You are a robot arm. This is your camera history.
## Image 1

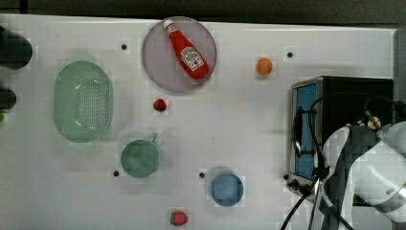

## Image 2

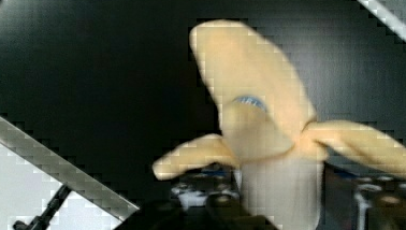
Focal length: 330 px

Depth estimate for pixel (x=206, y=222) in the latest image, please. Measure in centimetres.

approx. 10.7 cm

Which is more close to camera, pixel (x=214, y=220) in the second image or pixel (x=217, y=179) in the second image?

pixel (x=214, y=220) in the second image

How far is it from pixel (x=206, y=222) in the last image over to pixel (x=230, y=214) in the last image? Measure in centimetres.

approx. 1.0 cm

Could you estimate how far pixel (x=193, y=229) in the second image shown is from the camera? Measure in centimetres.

approx. 10.6 cm

